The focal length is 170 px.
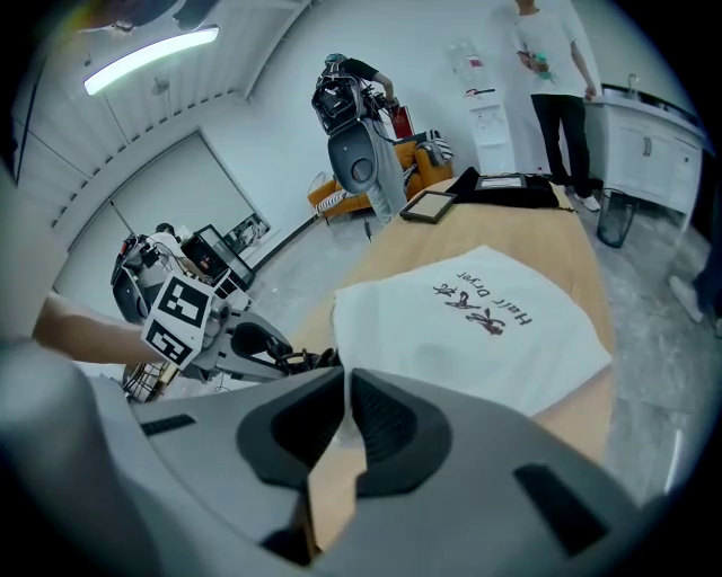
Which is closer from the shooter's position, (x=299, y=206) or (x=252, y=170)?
(x=252, y=170)

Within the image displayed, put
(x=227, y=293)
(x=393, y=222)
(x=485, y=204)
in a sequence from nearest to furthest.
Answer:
1. (x=485, y=204)
2. (x=393, y=222)
3. (x=227, y=293)

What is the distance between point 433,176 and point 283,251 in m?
2.263

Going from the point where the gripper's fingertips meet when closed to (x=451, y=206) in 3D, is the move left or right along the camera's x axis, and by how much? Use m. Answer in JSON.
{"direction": "right", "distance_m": 0.276}

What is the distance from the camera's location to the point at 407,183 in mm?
1203

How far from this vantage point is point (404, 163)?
1313 mm

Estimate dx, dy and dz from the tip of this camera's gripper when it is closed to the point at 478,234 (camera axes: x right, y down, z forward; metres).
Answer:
(0.259, -0.160, 0.183)

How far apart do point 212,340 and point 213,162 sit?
321.6 cm

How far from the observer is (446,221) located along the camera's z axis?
1.213 feet

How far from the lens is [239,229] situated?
2.326 metres

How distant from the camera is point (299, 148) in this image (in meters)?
2.098

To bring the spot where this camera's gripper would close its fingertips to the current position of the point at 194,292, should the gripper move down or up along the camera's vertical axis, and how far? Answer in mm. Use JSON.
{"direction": "up", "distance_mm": 48}

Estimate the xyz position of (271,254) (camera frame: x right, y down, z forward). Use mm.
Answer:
(-1387, -574, 2678)

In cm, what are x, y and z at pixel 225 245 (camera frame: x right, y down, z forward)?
(-182.4, -61.2, 204.4)

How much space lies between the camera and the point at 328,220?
2.558m

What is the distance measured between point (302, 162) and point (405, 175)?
198.5 cm

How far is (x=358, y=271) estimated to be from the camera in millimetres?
392

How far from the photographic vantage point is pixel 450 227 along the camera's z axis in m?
0.347

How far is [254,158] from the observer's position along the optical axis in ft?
6.656

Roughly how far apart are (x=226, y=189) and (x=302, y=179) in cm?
127.1

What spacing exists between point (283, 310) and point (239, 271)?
142.6 centimetres

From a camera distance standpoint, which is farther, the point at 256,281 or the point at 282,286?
the point at 256,281

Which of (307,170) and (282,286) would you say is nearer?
(282,286)

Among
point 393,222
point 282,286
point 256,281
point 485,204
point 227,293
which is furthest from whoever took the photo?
point 256,281

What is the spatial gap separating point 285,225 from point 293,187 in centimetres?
67.4

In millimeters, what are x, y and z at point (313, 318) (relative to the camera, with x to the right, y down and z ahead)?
(-86, 64, 353)

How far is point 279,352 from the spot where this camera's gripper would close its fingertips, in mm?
182
